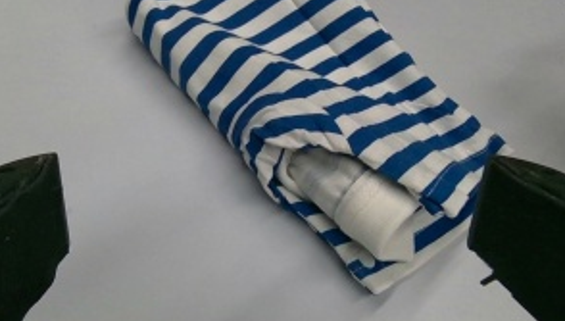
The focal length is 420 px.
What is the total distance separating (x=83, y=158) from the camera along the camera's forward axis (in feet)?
0.65

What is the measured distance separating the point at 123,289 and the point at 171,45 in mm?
131

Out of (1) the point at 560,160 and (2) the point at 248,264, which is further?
(1) the point at 560,160

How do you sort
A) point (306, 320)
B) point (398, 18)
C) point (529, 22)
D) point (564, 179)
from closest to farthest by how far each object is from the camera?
point (564, 179) < point (306, 320) < point (398, 18) < point (529, 22)

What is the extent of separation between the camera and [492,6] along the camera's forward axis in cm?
42.7

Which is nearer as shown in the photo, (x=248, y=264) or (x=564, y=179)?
(x=564, y=179)

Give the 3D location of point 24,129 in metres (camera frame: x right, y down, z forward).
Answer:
(-0.130, -0.016, 0.199)

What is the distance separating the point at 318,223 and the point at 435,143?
8.5 cm

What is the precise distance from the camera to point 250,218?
0.20m

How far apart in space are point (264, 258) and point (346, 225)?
4.0cm

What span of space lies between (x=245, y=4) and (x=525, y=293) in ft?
0.72

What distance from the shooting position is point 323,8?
256mm

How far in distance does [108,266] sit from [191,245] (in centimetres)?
3.6

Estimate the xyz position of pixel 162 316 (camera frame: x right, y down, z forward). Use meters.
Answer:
(-0.048, 0.062, 0.161)

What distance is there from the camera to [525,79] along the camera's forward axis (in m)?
0.35

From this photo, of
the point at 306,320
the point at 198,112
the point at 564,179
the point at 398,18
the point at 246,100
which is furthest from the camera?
the point at 398,18

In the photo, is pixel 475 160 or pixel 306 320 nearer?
pixel 306 320

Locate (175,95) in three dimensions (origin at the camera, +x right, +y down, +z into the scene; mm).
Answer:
(-63, -38, 240)

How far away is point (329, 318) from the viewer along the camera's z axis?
7.14 inches

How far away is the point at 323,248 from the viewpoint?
20.2 centimetres

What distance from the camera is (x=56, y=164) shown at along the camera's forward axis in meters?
0.08

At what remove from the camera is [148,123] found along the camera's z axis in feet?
0.73

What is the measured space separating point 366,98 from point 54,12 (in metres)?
0.20
